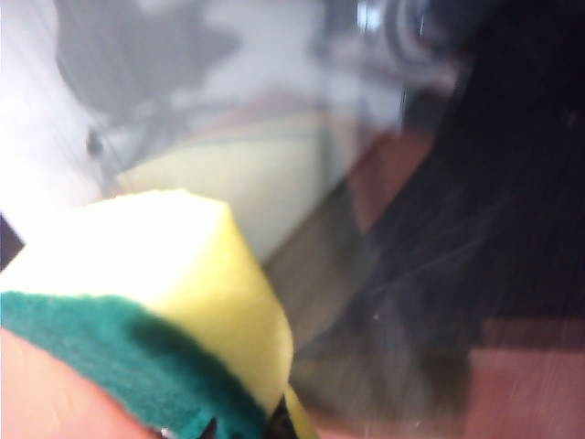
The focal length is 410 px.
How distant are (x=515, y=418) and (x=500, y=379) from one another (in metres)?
0.04

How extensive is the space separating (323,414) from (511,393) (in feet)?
0.58

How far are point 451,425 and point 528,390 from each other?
0.09m

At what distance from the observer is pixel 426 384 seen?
1.314ft

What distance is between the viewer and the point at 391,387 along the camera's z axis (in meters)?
0.40

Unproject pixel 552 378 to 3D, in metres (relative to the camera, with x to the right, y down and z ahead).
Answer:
(0.244, 0.153, 0.400)

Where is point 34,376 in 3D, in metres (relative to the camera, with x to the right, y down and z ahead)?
(-0.261, 0.157, 0.413)

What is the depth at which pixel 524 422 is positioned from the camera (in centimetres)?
37.2

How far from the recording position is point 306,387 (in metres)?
0.40

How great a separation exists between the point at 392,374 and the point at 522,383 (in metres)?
0.12

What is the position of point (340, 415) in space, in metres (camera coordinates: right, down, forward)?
(0.039, 0.182, 0.385)

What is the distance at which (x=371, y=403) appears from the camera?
0.39 meters

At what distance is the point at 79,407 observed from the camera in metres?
0.39

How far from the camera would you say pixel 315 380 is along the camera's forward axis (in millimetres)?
407

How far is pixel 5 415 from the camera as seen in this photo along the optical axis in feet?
1.27

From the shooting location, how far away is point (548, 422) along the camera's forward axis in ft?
1.22

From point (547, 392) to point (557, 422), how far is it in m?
0.03

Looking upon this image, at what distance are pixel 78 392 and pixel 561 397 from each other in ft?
1.50
